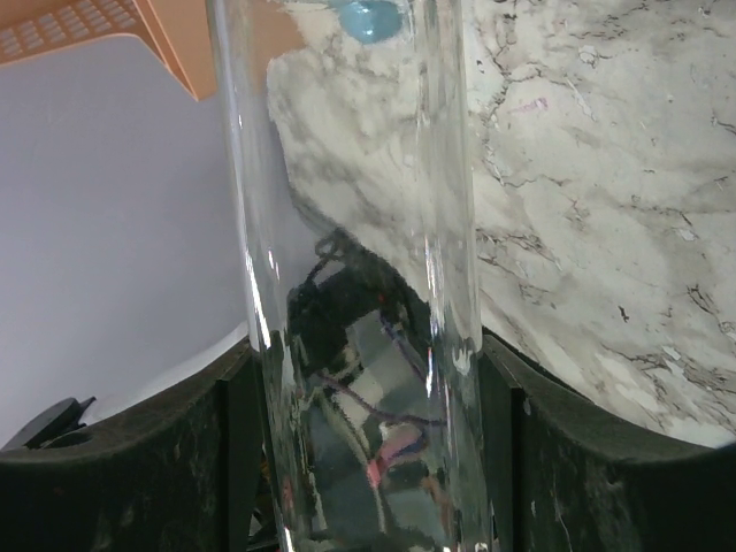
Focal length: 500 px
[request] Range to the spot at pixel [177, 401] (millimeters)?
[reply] The camera is 94mm from the spot at pixel [177, 401].
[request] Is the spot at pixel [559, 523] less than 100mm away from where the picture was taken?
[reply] yes
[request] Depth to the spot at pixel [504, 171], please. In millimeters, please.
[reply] Looks like 250mm.
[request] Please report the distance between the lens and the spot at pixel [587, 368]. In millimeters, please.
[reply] Around 286mm.
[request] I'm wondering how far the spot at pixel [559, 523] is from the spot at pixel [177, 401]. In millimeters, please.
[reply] 68mm or so.
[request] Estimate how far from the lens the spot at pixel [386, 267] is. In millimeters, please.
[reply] The spot at pixel [386, 267] sits about 129mm away.
